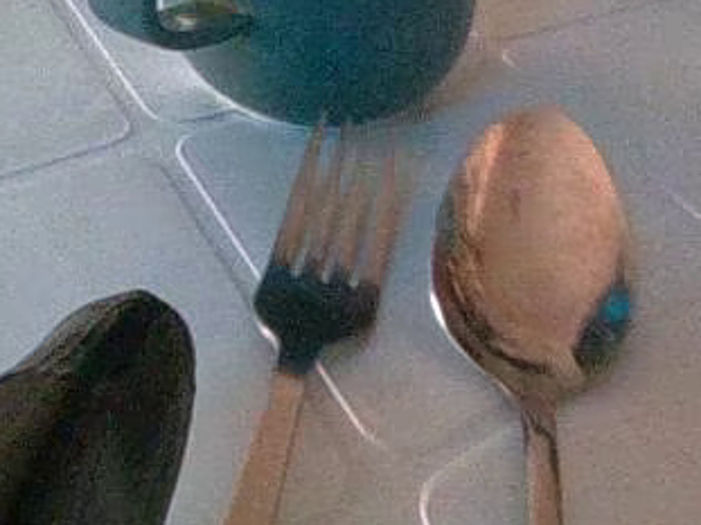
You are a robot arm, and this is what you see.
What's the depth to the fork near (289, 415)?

The estimated depth of the fork near (289, 415) from the camera is 5.8 inches.

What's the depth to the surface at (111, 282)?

The estimated depth of the surface at (111, 282) from the camera is 6.7 inches.

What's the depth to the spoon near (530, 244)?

The estimated depth of the spoon near (530, 244) from the camera is 6.5 inches.

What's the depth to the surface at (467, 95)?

The estimated depth of the surface at (467, 95) from the camera is 9.4 inches.

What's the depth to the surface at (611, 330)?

The estimated depth of the surface at (611, 330) from the camera is 6.4 inches.

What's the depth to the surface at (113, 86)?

The estimated depth of the surface at (113, 86) from the camera is 8.8 inches.

